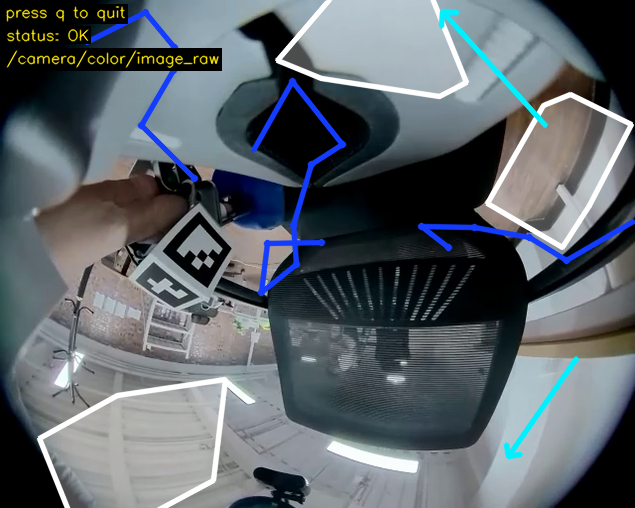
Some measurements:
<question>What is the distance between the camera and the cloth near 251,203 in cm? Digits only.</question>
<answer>23.2</answer>
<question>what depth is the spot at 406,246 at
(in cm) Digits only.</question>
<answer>27.2</answer>
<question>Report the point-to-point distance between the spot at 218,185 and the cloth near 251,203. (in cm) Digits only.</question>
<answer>6.0</answer>
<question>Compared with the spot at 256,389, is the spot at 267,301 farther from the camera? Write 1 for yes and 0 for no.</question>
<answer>0</answer>
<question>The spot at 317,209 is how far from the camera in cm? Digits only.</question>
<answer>32.6</answer>
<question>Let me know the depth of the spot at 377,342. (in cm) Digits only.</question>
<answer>24.0</answer>
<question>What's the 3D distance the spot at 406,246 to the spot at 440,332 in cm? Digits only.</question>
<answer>16.8</answer>
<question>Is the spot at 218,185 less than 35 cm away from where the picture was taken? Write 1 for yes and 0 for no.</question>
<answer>1</answer>
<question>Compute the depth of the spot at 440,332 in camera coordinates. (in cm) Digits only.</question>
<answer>18.7</answer>
